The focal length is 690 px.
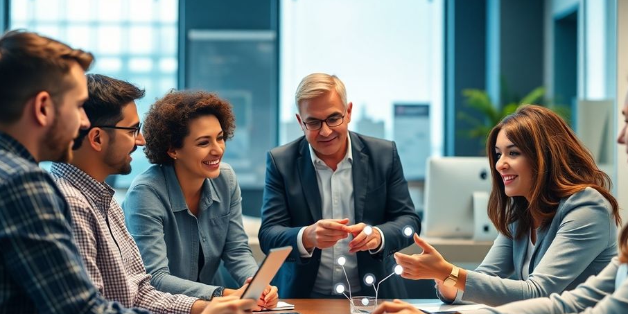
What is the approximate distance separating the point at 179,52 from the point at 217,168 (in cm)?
607

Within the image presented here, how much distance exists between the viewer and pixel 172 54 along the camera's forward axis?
8.77 metres

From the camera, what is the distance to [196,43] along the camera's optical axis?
848 cm

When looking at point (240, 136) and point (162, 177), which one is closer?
point (162, 177)

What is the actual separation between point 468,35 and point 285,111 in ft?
8.22

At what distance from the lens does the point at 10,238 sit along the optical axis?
1358 millimetres

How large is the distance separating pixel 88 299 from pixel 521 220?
165cm

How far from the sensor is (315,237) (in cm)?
261

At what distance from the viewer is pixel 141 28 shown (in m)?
8.83

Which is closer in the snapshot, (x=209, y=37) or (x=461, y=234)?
(x=461, y=234)

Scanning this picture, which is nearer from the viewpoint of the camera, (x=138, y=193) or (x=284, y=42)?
(x=138, y=193)

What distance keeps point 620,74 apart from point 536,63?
171 inches

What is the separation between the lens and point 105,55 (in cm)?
877

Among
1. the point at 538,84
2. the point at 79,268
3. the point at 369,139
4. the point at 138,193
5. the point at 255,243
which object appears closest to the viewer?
the point at 79,268

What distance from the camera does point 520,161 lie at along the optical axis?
240 cm

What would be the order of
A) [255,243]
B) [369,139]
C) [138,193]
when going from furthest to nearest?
[255,243]
[369,139]
[138,193]

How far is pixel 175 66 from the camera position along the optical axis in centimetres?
876

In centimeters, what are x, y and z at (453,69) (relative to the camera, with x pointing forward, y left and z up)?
(873, -177, 111)

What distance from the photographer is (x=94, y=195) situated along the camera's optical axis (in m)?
2.09

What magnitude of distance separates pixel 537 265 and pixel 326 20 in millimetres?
6830

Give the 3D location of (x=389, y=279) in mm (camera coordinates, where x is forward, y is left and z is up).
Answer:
(3014, -329, -537)

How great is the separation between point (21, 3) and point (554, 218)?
8.10 m

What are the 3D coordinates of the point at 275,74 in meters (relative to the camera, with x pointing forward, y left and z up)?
(8.68, 0.48, 1.03)
